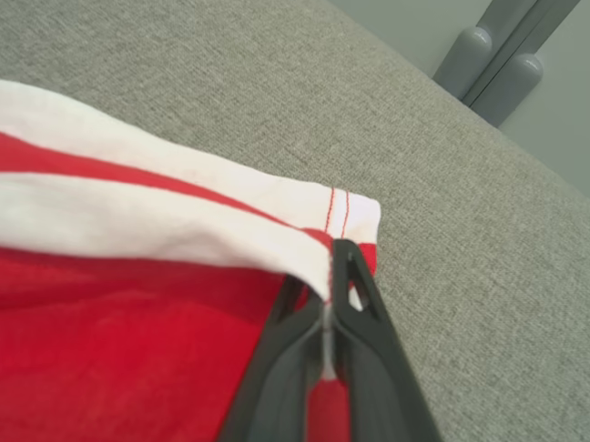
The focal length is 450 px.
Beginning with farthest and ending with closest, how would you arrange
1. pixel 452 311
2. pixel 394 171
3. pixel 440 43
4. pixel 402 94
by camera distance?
pixel 440 43 → pixel 402 94 → pixel 394 171 → pixel 452 311

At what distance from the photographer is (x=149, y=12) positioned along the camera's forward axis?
17.2 centimetres

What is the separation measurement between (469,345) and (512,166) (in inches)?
3.76

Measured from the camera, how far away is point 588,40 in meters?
0.41

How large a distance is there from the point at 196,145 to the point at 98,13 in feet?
0.21

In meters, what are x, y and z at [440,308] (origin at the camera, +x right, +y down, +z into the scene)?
(0.049, 0.029, 0.148)

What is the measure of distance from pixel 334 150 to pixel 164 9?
0.285 feet

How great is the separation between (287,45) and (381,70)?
4.6 centimetres

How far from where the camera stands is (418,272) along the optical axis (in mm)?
152

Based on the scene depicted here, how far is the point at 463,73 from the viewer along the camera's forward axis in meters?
0.49

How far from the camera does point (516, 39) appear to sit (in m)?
0.44

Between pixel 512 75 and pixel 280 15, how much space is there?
1.186ft

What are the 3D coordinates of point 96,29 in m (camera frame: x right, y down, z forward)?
(-0.070, -0.068, 0.160)

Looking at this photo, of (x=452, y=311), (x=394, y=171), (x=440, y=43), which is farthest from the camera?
(x=440, y=43)

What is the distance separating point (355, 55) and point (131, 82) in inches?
3.94

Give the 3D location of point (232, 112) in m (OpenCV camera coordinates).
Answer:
(-0.022, -0.038, 0.161)

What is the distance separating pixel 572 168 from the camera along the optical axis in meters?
0.49

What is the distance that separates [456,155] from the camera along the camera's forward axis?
19.1cm

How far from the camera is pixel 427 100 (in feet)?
0.67

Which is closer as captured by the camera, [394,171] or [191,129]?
[191,129]

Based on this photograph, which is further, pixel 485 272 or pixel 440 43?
pixel 440 43

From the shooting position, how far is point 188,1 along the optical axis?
183mm

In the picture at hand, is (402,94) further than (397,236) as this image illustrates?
Yes
